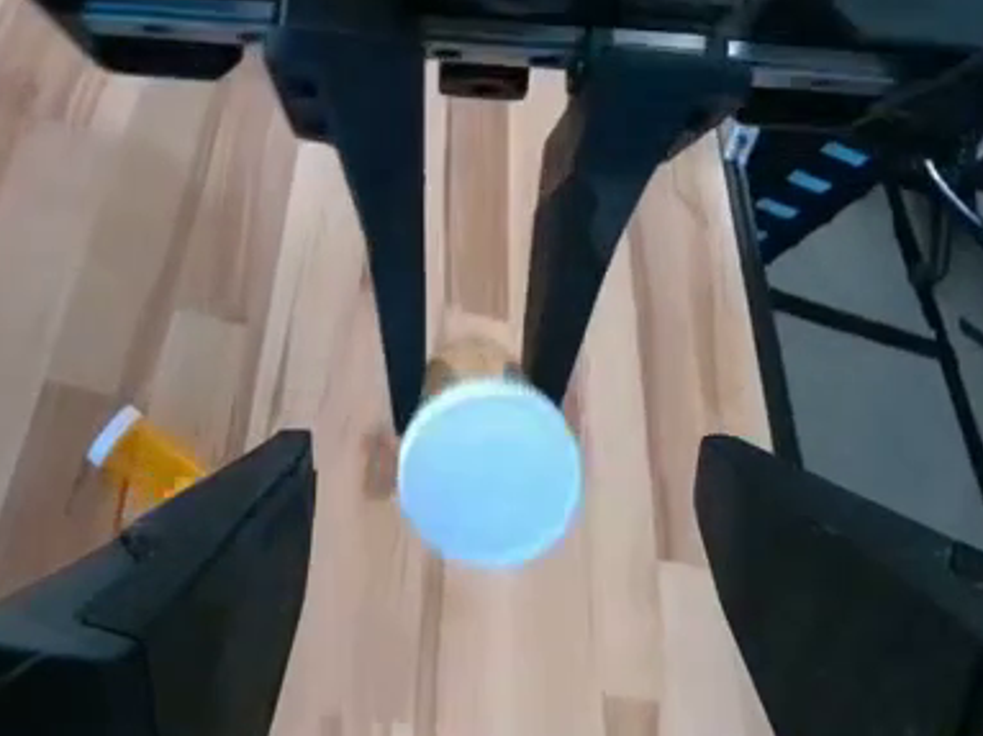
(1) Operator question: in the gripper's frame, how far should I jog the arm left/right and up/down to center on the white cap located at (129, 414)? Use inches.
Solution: Left 5.4 in, down 3.5 in.
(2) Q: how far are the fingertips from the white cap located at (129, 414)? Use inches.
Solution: 10.3 in.
